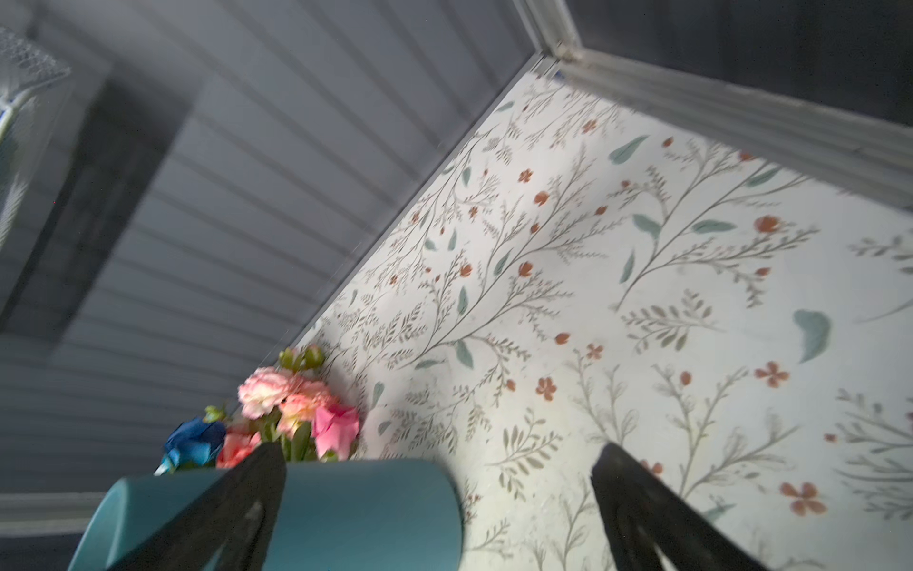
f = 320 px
Relative to the pink flower @ (334, 433), which way, left or right in the camera view, is the gripper's sideways misalignment?
=> Right.
To make 'the blue cylinder @ (366, 514) is ___ the camera than the pink flower @ (334, 433)' true, which would you put in the blank, farther from or closer to?
=> Closer to.
